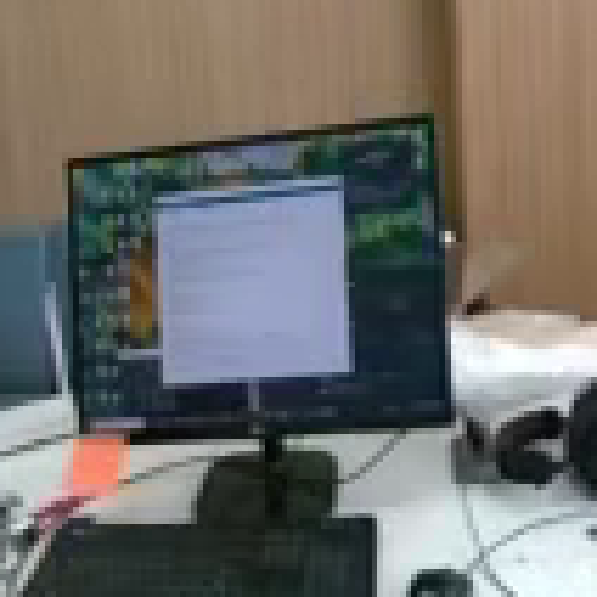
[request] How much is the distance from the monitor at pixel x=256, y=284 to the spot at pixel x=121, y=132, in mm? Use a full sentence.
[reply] From the monitor at pixel x=256, y=284 to the spot at pixel x=121, y=132 it is 1766 millimetres.
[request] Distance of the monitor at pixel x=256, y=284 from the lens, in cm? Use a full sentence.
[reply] The monitor at pixel x=256, y=284 sits 110.5 centimetres from the camera.
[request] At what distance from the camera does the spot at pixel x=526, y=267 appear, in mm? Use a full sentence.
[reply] The range from the camera to the spot at pixel x=526, y=267 is 2632 millimetres.
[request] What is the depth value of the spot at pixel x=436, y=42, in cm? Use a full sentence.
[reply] The spot at pixel x=436, y=42 appears at a camera distance of 267.7 centimetres.
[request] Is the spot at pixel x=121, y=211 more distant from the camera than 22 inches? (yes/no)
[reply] yes
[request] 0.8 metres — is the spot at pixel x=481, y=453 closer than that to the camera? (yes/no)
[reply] no
